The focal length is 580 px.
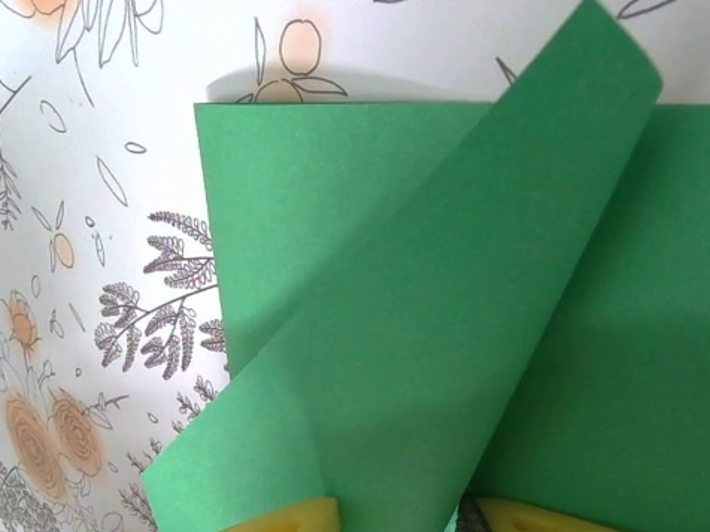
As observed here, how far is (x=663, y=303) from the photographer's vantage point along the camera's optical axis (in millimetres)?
62

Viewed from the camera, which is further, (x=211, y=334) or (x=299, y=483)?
(x=211, y=334)

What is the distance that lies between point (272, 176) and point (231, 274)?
2.3cm

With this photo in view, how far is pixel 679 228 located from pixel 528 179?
0.017m

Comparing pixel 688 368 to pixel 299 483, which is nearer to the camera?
pixel 688 368

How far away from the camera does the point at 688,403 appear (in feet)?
0.207

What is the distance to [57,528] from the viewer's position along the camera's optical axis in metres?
0.222

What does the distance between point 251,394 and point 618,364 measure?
6.0 centimetres

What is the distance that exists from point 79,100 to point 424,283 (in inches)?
3.82

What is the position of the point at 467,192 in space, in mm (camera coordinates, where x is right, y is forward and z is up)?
(13, 68, 9)

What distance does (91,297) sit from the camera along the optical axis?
0.153 m

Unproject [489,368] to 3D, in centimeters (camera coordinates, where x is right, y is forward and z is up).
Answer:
(1.7, 7.3, -1.3)

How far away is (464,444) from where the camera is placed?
0.254ft

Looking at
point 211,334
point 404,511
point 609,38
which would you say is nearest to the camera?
point 609,38

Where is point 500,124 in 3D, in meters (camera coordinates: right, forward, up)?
(0.016, 0.065, 0.016)

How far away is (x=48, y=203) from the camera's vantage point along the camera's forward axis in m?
0.154

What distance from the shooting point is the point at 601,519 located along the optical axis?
73mm

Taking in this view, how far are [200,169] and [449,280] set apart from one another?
59mm

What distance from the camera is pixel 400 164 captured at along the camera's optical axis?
0.080m

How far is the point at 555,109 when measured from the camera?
0.204 feet

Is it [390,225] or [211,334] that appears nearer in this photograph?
[390,225]

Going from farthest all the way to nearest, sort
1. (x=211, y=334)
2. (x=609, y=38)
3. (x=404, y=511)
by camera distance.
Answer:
(x=211, y=334), (x=404, y=511), (x=609, y=38)
